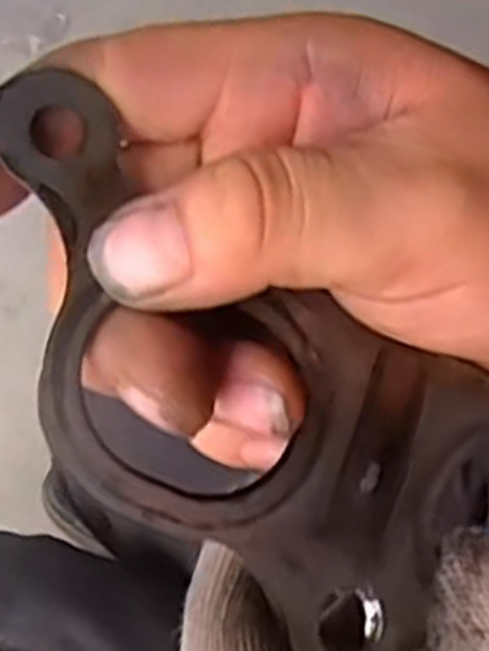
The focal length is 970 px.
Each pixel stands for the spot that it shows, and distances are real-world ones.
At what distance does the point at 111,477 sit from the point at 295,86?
0.08m

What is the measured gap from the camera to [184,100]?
183mm

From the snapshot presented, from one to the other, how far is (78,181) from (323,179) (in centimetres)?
4.7

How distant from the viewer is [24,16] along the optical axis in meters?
1.22

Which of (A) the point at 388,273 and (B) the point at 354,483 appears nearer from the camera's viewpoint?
(A) the point at 388,273

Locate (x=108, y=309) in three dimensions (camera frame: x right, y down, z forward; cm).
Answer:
(-2.5, -0.3, 17.7)

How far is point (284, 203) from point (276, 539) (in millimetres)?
63

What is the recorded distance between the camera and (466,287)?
6.76 inches

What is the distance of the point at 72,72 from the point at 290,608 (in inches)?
4.25

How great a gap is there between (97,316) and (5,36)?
1129mm

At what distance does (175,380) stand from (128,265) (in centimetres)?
2.2

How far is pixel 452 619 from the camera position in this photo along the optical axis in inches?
7.21

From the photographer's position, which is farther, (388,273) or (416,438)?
(416,438)

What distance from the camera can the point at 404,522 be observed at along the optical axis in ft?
0.64

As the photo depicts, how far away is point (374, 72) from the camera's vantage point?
178 millimetres

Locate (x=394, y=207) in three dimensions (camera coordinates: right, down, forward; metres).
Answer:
(0.026, -0.020, 0.166)

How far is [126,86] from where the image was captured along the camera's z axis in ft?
0.60

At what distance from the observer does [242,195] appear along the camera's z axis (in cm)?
16.3

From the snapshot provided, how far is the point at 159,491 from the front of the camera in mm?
176

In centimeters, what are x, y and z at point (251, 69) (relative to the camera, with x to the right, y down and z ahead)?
(0.1, -4.8, 17.9)
